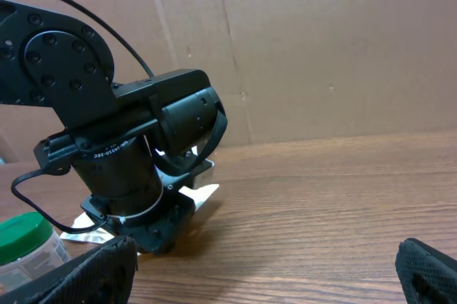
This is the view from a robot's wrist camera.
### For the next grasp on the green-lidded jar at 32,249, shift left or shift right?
Measured against the claw, the green-lidded jar at 32,249 lies left.

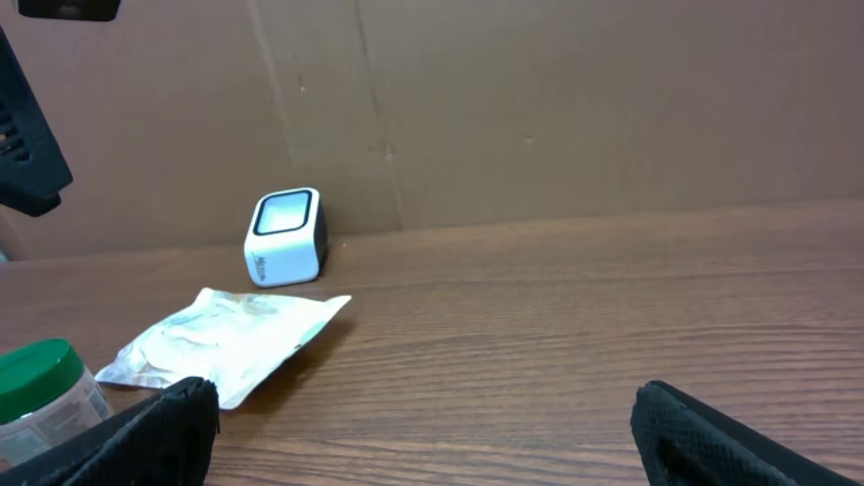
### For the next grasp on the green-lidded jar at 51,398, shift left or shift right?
Measured against the claw, the green-lidded jar at 51,398 lies left.

